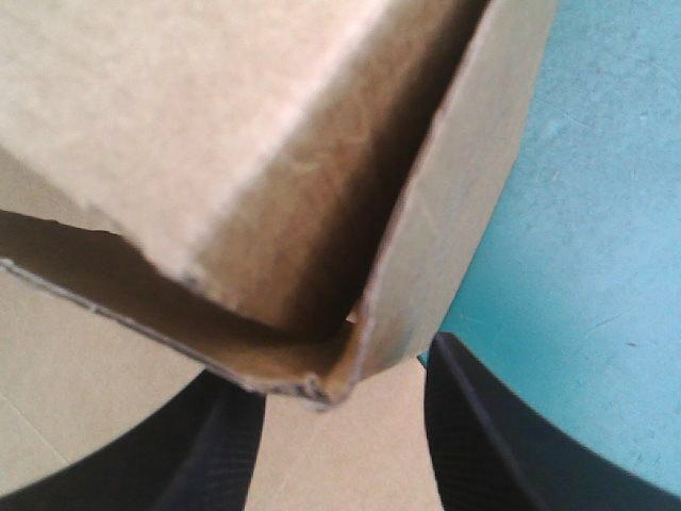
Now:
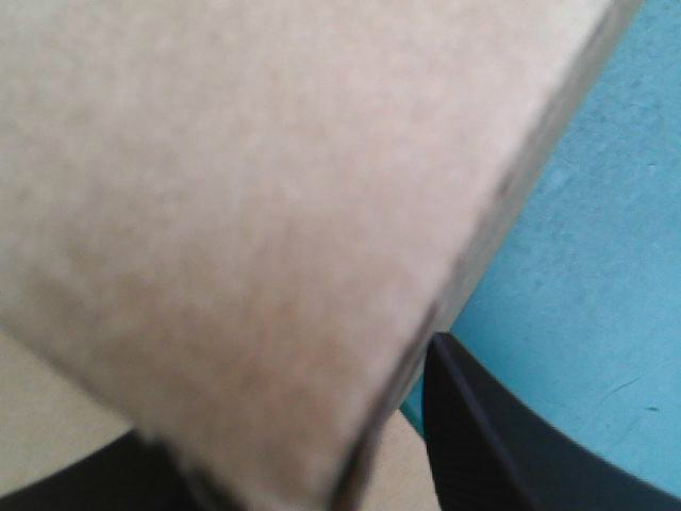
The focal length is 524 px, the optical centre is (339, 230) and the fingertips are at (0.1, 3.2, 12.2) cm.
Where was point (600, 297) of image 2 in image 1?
[587, 239]
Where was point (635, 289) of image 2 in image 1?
[621, 232]
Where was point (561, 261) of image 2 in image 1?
[551, 205]
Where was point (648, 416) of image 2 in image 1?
[626, 351]
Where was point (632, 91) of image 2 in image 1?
[628, 42]
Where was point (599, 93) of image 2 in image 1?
[596, 44]
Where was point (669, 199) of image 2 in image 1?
[658, 148]
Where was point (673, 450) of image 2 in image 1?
[648, 383]
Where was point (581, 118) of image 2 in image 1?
[578, 70]
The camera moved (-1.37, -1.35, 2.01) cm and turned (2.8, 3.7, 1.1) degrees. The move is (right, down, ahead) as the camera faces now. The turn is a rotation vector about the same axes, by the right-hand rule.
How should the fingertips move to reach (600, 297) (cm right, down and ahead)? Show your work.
In image 1: (587, 239)
Lens distortion: small
With the camera's turn undone = (587, 239) rotated by (-2.8, -3.7, -1.1) degrees = (548, 260)
Parallax in x = 548 − 600 = -52 px
Pixels from centre = 548 − 339 = 209 px
Depth = (focal length × move right − pixels from centre × move ahead) / parallax = (524 × (-1.37) − 209 × 2.01) / (-52) = (-717.88 − 420.09) / (-52) = -1137.97 / (-52) = 21.9 cm
Right of the camera = (x − centre x) × depth / focal length = (600 − 339) × 21.9 / 524 = 10.9 cm
Down from the camera = (y − centre y) × depth / focal length = (297 − 230) × 21.9 / 524 = 2.8 cm
From the fingertips = (right, down, depth) − fingertips = (10.9, 2.8, 21.9) − (0.1, 3.2, 12.2) = (10.8, -0.4, 9.7) cm
Between the fingers? no
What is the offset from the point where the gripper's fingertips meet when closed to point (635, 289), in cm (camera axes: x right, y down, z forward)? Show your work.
In image 1: (621, 232)
Lens distortion: small
With the camera's turn undone = (621, 232) rotated by (-2.8, -3.7, -1.1) degrees = (579, 252)
Parallax in x = 579 − 635 = -56 px
Pixels from centre = 579 − 339 = 240 px
Depth = (focal length × move right − pixels from centre × move ahead) / parallax = (524 × (-1.37) − 240 × 2.01) / (-56) = (-717.88 − 482.4) / (-56) = -1200.28 / (-56) = 21.4 cm
Right of the camera = (x − centre x) × depth / focal length = (635 − 339) × 21.4 / 524 = 12.1 cm
Down from the camera = (y − centre y) × depth / focal length = (289 − 230) × 21.4 / 524 = 2.4 cm
From the fingertips = (right, down, depth) − fingertips = (12.1, 2.4, 21.4) − (0.1, 3.2, 12.2) = (12.0, -0.8, 9.2) cm
Between the fingers? no
